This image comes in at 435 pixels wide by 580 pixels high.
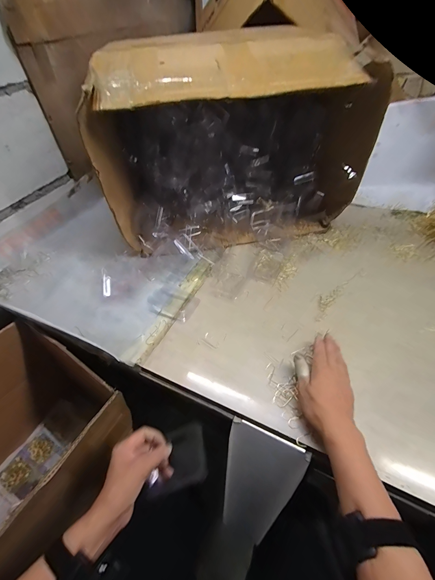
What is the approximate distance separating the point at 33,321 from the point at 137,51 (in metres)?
0.61

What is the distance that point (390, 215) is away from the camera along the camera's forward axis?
2.514ft

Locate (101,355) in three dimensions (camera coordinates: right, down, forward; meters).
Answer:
(-0.224, 0.126, 0.505)

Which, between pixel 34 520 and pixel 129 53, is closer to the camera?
pixel 34 520

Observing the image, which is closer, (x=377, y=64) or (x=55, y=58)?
(x=377, y=64)

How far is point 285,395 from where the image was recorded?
1.379 ft

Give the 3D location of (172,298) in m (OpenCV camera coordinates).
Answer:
(-0.099, 0.019, 0.582)

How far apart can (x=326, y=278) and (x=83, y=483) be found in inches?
24.41

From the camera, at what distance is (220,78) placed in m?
0.49

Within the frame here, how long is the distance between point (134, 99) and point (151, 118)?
27.1cm

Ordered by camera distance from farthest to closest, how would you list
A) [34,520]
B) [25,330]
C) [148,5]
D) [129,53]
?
[148,5], [25,330], [129,53], [34,520]

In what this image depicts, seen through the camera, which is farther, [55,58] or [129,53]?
[55,58]

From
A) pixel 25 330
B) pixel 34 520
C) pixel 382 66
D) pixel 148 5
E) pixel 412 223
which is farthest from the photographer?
pixel 148 5

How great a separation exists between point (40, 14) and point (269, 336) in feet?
2.86

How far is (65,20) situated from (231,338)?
2.814 feet

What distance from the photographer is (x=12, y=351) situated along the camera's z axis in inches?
23.74

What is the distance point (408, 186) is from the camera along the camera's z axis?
826mm

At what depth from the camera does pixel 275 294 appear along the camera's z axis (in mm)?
575

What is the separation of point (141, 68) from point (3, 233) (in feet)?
1.68

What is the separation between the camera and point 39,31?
1.970 ft

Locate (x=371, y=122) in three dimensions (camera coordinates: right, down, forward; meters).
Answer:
(0.322, -0.350, 0.546)

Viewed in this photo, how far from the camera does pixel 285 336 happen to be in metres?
0.50

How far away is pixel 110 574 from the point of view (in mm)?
326
